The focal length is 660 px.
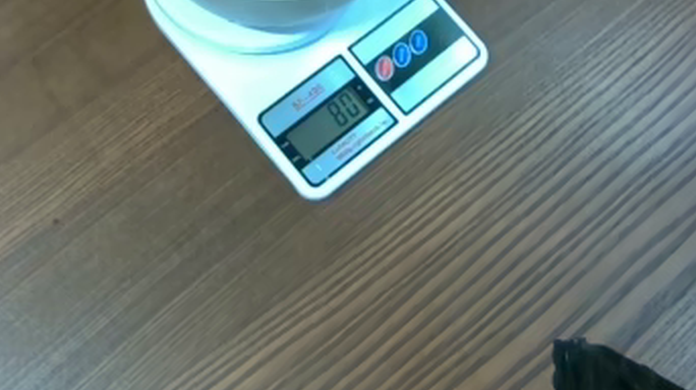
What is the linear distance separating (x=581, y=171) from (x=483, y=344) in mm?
124

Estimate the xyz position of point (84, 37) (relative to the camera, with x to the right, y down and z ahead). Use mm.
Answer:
(-173, -103, 410)

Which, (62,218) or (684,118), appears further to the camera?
(684,118)

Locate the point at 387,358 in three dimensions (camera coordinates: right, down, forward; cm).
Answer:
(2.1, 9.1, 38.5)

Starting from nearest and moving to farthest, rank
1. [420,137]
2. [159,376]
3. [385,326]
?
1. [159,376]
2. [385,326]
3. [420,137]

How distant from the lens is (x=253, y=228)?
39.3 cm

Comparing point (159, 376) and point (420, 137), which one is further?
point (420, 137)

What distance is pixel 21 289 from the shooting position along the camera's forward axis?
36.6 centimetres

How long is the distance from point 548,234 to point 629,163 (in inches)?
2.86

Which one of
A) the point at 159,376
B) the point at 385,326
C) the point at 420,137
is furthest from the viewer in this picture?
the point at 420,137

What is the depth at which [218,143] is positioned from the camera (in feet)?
1.322

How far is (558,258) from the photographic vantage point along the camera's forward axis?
16.24 inches

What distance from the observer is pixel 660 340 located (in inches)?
16.09

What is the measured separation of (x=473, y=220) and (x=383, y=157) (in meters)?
0.065

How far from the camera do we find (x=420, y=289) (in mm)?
397

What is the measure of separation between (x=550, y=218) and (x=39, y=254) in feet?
1.002

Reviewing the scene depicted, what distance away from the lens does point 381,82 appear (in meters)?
0.405

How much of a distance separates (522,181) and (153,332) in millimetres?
238

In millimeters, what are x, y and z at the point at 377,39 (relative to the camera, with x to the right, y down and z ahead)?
(18, -97, 409)

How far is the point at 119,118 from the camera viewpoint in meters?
0.399

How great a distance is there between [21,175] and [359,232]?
20.8cm

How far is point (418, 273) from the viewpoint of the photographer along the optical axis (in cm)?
39.9

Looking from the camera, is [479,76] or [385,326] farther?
[479,76]
